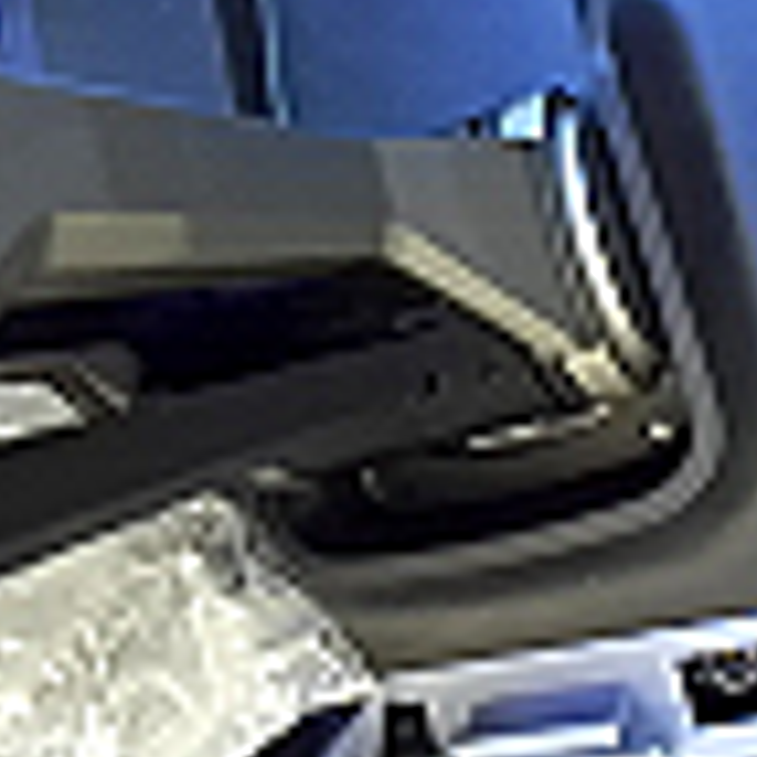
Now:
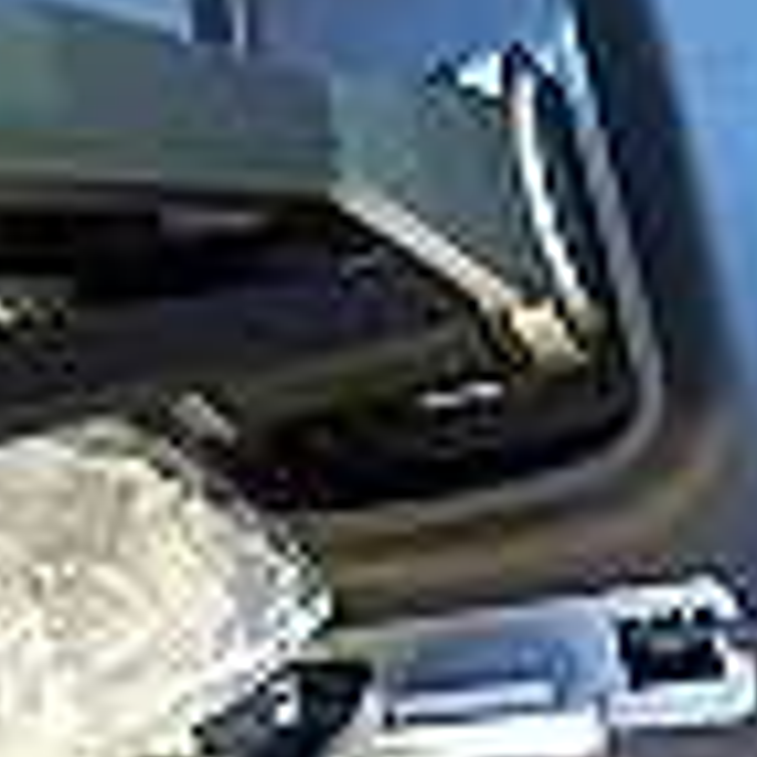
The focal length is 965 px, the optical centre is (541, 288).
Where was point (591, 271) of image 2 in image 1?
[644, 316]
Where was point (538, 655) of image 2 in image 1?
[601, 697]
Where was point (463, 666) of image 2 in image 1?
[526, 708]
